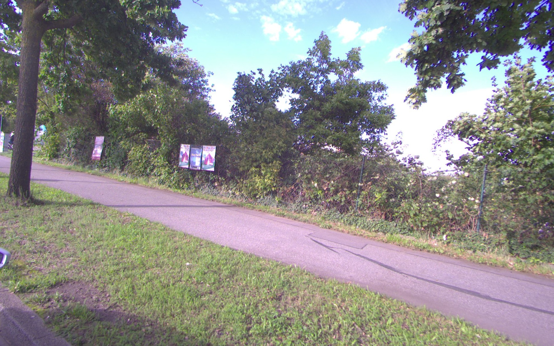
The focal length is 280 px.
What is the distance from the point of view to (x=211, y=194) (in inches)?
391

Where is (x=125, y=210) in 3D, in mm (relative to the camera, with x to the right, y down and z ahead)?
(-3665, 689, 6827)

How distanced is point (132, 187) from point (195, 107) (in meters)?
3.75

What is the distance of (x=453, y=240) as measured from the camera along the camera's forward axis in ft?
20.5

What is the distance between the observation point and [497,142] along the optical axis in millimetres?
7570

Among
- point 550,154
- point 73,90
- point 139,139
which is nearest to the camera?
point 550,154

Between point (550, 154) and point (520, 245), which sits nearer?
point (520, 245)

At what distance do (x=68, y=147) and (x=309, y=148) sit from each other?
1460cm

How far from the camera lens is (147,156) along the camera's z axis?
11818mm

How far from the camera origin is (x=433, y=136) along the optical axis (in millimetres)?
8726

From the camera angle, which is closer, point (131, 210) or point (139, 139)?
point (131, 210)

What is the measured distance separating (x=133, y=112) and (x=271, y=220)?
25.3 feet

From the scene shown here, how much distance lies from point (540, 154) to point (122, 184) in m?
13.4

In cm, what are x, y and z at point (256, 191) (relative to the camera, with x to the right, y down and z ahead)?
(-69, 32, 905)

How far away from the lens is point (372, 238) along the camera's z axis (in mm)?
6633

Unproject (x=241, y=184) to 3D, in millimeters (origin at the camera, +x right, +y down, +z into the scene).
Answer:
(-1208, 134, 9376)

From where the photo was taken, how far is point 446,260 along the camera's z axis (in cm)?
552

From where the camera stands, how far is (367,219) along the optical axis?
7.27 m

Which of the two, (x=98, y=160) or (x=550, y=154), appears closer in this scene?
(x=550, y=154)

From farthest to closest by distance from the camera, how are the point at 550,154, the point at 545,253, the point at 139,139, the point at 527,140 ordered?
the point at 139,139 > the point at 527,140 > the point at 550,154 > the point at 545,253

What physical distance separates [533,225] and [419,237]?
8.02ft

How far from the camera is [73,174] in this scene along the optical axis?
500 inches

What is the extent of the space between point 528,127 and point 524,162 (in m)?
0.84
